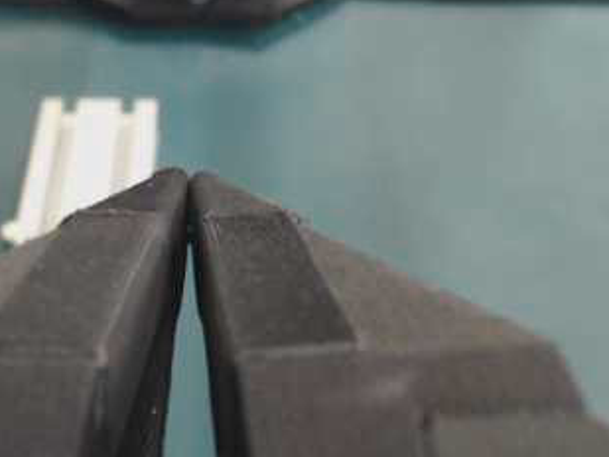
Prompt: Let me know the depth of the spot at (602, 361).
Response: roughly 55.0 centimeters

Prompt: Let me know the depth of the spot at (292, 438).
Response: roughly 9.0 centimeters

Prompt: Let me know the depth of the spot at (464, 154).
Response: roughly 67.7 centimeters

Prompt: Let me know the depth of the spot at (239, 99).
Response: roughly 71.5 centimeters

